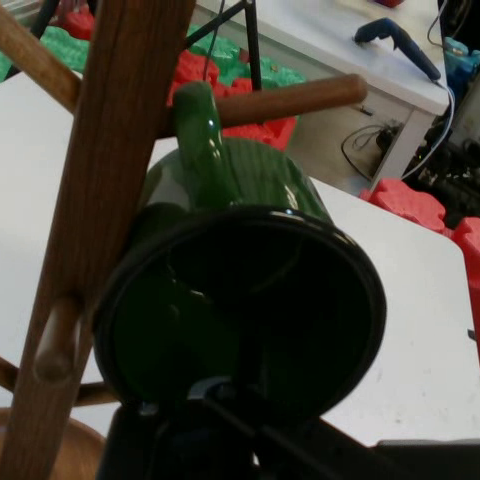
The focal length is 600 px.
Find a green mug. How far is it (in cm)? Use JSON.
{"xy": [239, 284], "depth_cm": 26.2}
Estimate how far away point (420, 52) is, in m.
1.343
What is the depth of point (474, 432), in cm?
53.8
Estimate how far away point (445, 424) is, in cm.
53.3
